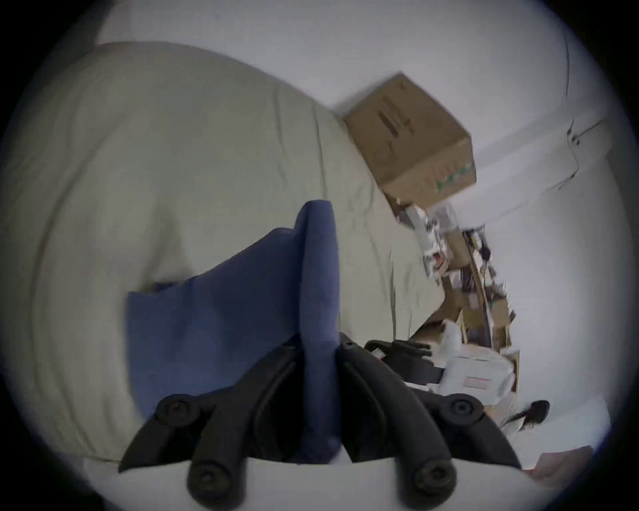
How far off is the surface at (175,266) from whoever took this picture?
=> Maybe 17.7 centimetres.
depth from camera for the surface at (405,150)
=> 71.0 centimetres, roughly.
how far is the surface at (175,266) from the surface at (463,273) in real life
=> Close to 180.9 centimetres.
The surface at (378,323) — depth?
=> Maybe 39.4 centimetres.
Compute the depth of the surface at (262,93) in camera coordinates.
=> It's about 45.9 centimetres away.
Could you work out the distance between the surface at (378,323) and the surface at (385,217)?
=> They're about 42.6 centimetres apart.
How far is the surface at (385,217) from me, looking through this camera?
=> The depth is 67.7 centimetres.
